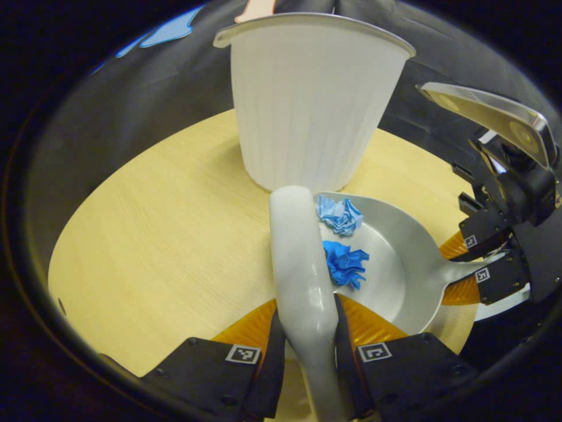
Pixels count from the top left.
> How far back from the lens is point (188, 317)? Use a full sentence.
The distance between the lens and point (188, 317) is 16.0 cm.
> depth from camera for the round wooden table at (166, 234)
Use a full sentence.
In this image, the depth of the round wooden table at (166, 234) is roughly 22.6 cm.
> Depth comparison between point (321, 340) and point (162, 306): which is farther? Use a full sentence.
Of point (321, 340) and point (162, 306), the more remote from the camera is point (162, 306).
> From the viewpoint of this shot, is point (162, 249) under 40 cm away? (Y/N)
Y
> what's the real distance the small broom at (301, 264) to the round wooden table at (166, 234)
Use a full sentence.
A straight line from the small broom at (301, 264) to the round wooden table at (166, 234) would be 20.7 cm long.
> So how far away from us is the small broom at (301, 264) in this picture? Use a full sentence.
The small broom at (301, 264) lies at roughly 11.5 cm from the camera.
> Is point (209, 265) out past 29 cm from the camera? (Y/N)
N
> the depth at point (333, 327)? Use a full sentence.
Point (333, 327) has a depth from the camera of 8.9 cm.
